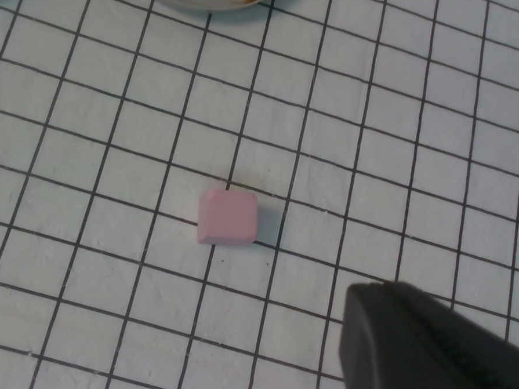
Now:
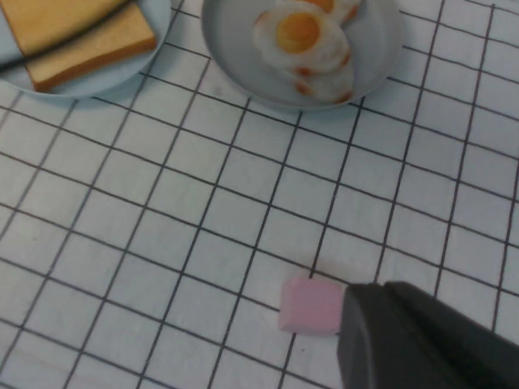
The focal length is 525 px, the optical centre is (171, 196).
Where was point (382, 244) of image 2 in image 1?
[296, 152]
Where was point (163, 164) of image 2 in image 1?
[62, 77]
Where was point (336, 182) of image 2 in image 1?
[249, 90]
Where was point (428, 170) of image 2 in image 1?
[341, 73]
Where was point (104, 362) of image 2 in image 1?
[13, 293]
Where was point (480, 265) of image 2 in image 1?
[391, 166]
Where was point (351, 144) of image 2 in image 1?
[263, 48]
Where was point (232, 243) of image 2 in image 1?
[145, 159]
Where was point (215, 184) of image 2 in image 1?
[122, 97]
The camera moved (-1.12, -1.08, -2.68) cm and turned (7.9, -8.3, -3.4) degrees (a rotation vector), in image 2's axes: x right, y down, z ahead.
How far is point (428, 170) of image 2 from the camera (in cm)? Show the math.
In image 1: (341, 73)
Lens distortion: small
With the camera's turn undone = (341, 73) rotated by (-7.9, 8.3, 3.4) degrees = (430, 155)
Parallax in y = 155 - 170 = -15 px
Pixels from centre = 155 - 196 = -41 px
Depth = (focal length · move down - pixels from centre · move ahead) / parallax = (525 · (-1.08) - (-41) · (-2.68)) / (-15) = (-567 - 109.88) / (-15) = -676.88 / (-15) = 45.1 cm
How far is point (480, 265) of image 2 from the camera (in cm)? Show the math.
In image 1: (391, 166)
Lens distortion: small
With the camera's turn undone = (391, 166) rotated by (-7.9, 8.3, 3.4) degrees = (487, 256)
Parallax in y = 256 - 265 = -9 px, too small to triangulate
Estimated depth ≈ 42.5 cm
